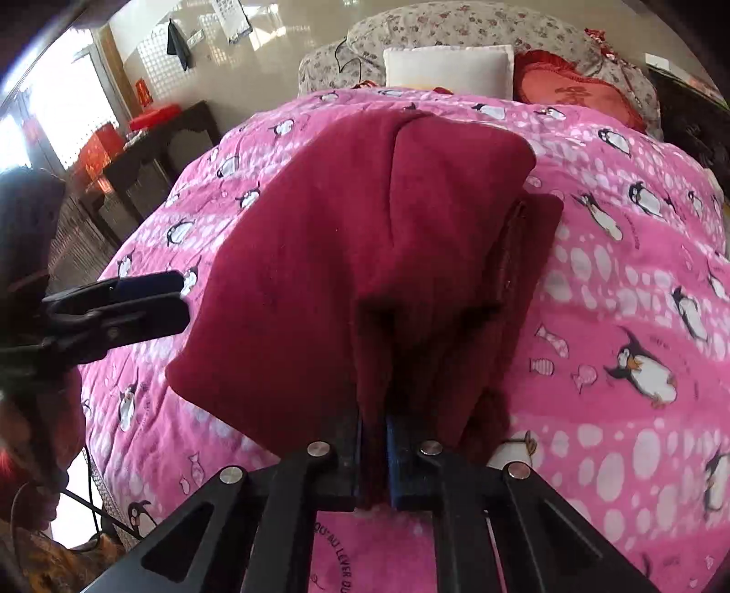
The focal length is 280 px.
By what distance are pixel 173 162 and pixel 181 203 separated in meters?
2.279

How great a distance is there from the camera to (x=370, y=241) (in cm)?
13.0

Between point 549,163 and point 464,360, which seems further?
point 549,163

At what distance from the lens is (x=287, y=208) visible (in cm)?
15.7

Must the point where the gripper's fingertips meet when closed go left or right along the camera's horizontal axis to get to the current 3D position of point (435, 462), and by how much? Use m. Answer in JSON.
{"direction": "right", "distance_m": 0.019}

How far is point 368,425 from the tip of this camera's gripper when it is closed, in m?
0.033

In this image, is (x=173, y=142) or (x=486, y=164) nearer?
(x=486, y=164)

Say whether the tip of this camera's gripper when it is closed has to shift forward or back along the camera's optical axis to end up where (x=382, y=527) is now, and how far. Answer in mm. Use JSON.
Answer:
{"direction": "back", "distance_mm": 32}

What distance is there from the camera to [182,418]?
0.519 ft

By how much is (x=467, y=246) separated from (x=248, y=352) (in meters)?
0.116

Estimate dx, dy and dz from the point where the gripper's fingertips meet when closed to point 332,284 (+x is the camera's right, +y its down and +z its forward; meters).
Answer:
(-0.017, -0.055, 0.005)

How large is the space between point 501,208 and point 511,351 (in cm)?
7.3

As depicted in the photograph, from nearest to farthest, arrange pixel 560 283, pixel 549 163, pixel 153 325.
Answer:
pixel 153 325, pixel 560 283, pixel 549 163

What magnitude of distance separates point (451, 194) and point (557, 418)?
11.7 centimetres

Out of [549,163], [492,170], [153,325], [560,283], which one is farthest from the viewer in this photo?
[549,163]

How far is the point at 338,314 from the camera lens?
0.131m

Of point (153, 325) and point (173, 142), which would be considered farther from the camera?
point (173, 142)

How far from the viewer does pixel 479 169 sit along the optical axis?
0.121 metres

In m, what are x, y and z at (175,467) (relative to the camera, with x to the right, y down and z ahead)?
(-0.127, 0.095, 0.137)

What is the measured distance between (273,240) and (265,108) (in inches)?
65.20

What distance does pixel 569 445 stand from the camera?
9.4 centimetres

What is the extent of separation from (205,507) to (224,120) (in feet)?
6.721

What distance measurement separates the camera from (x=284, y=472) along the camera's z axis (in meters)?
0.067

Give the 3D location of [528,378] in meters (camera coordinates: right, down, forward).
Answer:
(0.079, 0.027, 0.120)

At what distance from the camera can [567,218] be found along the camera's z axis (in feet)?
0.495

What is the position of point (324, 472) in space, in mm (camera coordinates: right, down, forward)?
(-12, 43, 73)

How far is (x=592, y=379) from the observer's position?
0.110 m
